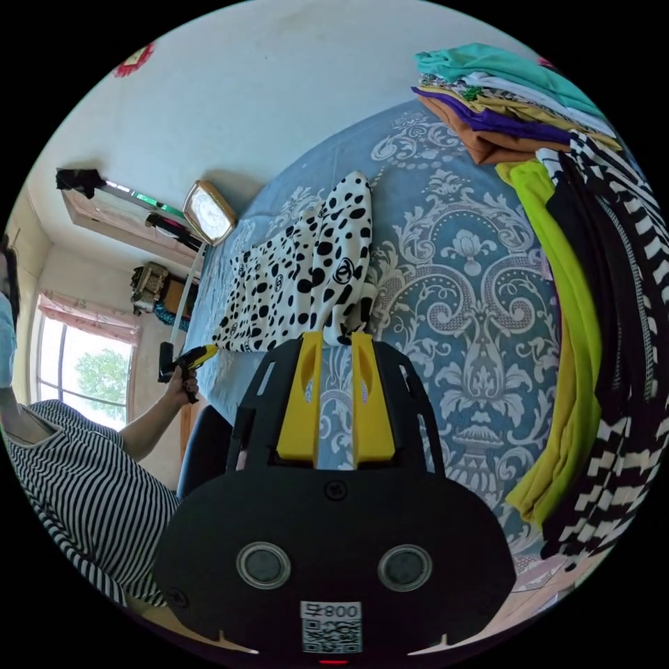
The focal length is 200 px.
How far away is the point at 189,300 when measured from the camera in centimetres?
280.8

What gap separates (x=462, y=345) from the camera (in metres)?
0.23

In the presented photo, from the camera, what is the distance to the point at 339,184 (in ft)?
1.39

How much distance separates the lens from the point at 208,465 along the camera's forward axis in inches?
22.33

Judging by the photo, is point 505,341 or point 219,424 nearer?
point 505,341

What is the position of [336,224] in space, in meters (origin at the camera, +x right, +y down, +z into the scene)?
(-0.001, -0.267, 0.410)

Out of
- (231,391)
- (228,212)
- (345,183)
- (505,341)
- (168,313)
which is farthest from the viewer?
(168,313)

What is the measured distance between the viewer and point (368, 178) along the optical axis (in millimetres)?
429

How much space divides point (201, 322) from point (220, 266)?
1.332 ft

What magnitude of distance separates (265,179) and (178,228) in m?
1.11

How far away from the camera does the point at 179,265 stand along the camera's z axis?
2363 millimetres

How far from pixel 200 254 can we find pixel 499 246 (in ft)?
6.87

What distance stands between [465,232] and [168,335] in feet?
15.70

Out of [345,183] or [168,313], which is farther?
[168,313]

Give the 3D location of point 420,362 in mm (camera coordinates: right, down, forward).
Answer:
(117, 31, 257)

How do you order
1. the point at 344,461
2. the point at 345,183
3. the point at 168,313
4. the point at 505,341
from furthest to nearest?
1. the point at 168,313
2. the point at 345,183
3. the point at 344,461
4. the point at 505,341

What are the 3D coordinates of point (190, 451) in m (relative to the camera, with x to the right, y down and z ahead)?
(-0.598, 0.459, 0.584)

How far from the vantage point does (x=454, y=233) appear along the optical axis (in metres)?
0.26

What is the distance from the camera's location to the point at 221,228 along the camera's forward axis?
1264mm

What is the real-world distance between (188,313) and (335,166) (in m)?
3.55

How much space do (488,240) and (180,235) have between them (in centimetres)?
226.0

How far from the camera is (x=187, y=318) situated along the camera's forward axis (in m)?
2.94

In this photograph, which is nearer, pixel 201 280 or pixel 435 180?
pixel 435 180
